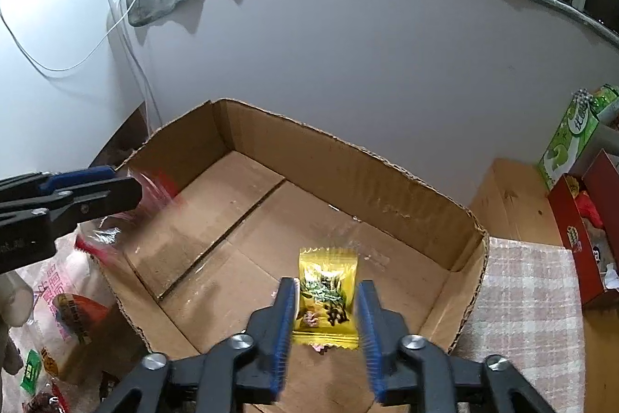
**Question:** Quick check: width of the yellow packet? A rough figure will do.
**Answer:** 2 centimetres

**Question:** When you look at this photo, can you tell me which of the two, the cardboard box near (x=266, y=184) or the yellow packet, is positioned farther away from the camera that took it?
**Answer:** the cardboard box

